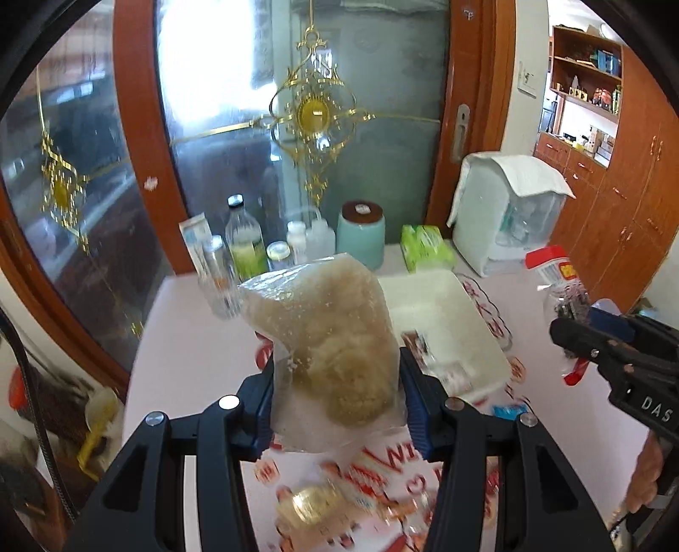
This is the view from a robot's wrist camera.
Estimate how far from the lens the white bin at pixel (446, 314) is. ~0.489 m
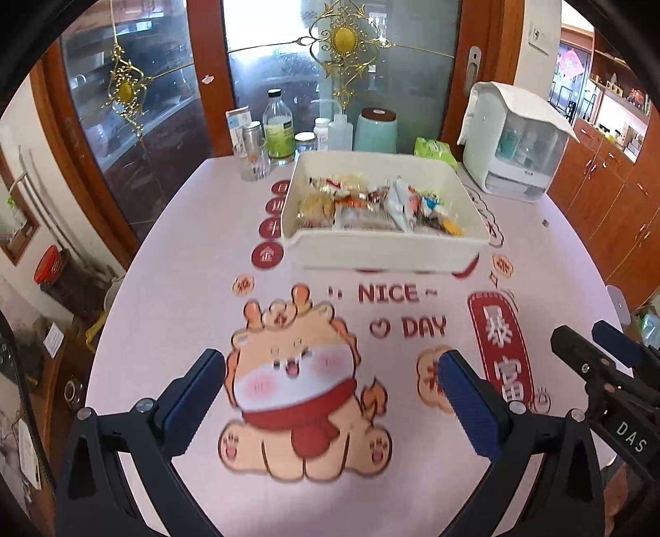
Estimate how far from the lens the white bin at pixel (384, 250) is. ~0.349 m
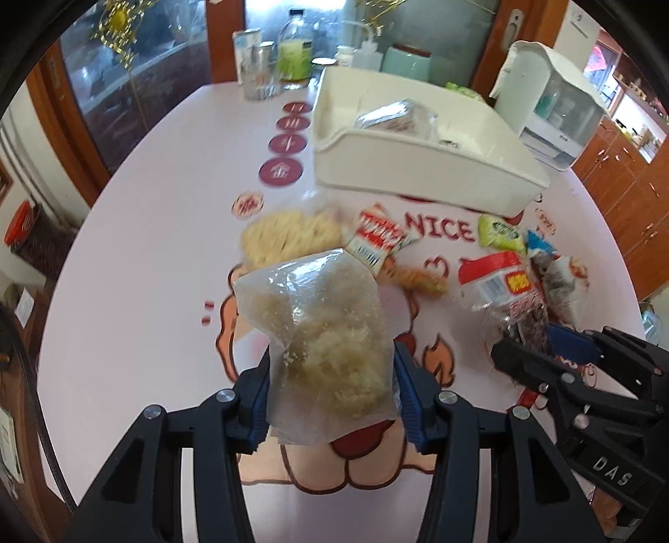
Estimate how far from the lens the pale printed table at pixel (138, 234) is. ~0.238 m
